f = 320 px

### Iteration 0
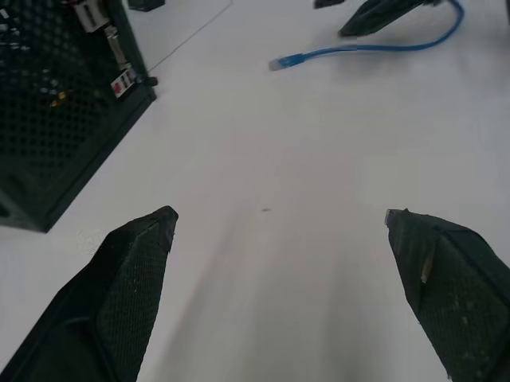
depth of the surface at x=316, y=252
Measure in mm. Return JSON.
{"estimate_mm": 185}
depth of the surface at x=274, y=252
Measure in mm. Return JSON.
{"estimate_mm": 191}

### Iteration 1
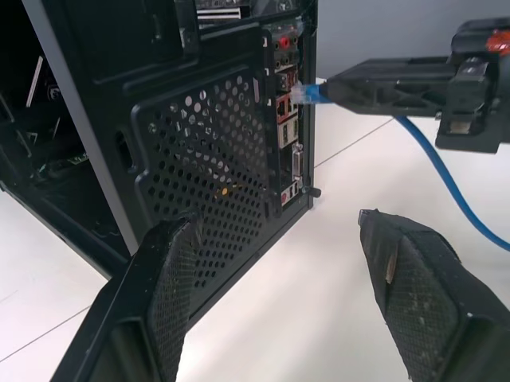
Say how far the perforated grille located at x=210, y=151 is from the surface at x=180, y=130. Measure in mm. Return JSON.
{"estimate_mm": 27}
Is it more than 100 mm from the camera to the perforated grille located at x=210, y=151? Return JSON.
{"estimate": true}
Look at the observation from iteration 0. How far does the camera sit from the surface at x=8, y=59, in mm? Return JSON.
{"estimate_mm": 187}

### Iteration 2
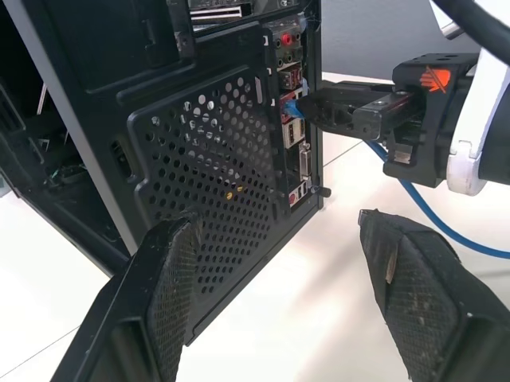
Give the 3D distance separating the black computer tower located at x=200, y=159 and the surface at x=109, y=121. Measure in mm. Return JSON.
{"estimate_mm": 57}
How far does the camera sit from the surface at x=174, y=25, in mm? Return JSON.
{"estimate_mm": 144}
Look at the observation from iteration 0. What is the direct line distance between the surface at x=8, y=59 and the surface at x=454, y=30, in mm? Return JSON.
{"estimate_mm": 409}
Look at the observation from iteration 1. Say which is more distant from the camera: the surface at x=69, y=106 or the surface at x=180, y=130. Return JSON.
{"estimate": "surface at x=180, y=130"}
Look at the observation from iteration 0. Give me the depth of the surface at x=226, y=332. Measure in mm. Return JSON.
{"estimate_mm": 161}
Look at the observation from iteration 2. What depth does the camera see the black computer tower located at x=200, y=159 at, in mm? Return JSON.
{"estimate_mm": 181}
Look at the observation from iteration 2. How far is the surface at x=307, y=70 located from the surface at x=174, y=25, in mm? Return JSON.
{"estimate_mm": 123}
